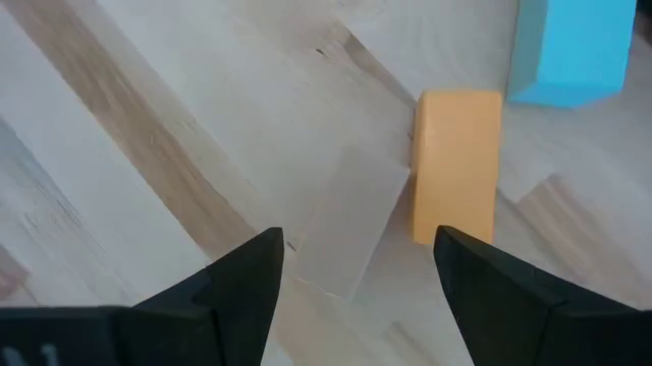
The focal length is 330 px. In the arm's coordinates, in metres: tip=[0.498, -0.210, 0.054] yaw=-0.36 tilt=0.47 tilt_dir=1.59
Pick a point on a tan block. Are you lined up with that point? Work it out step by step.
Tan block: pixel (346, 220)
Going straight down, the gripper lands at: (367, 235)
Gap right in the image ~ -0.009 m
Gap up in the image ~ 0.006 m
Image right, in the arm's axes = (cos(yaw), sin(yaw)) = (cos(-0.36), sin(-0.36)) = (0.936, -0.352)
Image up, in the arm's axes = (-sin(yaw), cos(yaw)) = (0.352, 0.936)
Move = gap right * image right + gap up * image up = -0.009 * (0.936, -0.352) + 0.006 * (0.352, 0.936) = (-0.006, 0.009) m
Goal = tip + move = (0.498, -0.210) + (-0.006, 0.009) = (0.492, -0.201) m
Distance to move = sqrt((-0.006)**2 + 0.009**2) = 0.011 m
Lined up (within 0.02 m)? 0.011 < 0.02, so yes
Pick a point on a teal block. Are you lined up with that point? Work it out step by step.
Teal block: pixel (571, 46)
Going straight down, the gripper lands at: (367, 235)
Gap right in the image ~ 0.074 m
Gap up in the image ~ 0.070 m
Image right, in the arm's axes = (cos(yaw), sin(yaw)) = (cos(-0.36), sin(-0.36)) = (0.936, -0.352)
Image up, in the arm's axes = (-sin(yaw), cos(yaw)) = (0.352, 0.936)
Move = gap right * image right + gap up * image up = 0.074 * (0.936, -0.352) + 0.070 * (0.352, 0.936) = (0.094, 0.039) m
Goal = tip + move = (0.498, -0.210) + (0.094, 0.039) = (0.592, -0.171) m
Distance to move = sqrt(0.094**2 + 0.039**2) = 0.102 m
Lined up (within 0.02 m)? 0.102 >= 0.02, so no
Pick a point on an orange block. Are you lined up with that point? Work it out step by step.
Orange block: pixel (455, 162)
Going straight down, the gripper lands at: (367, 235)
Gap right in the image ~ 0.034 m
Gap up in the image ~ 0.029 m
Image right, in the arm's axes = (cos(yaw), sin(yaw)) = (cos(-0.36), sin(-0.36)) = (0.936, -0.352)
Image up, in the arm's axes = (-sin(yaw), cos(yaw)) = (0.352, 0.936)
Move = gap right * image right + gap up * image up = 0.034 * (0.936, -0.352) + 0.029 * (0.352, 0.936) = (0.042, 0.015) m
Goal = tip + move = (0.498, -0.210) + (0.042, 0.015) = (0.540, -0.195) m
Distance to move = sqrt(0.042**2 + 0.015**2) = 0.045 m
Lined up (within 0.02 m)? 0.045 >= 0.02, so no
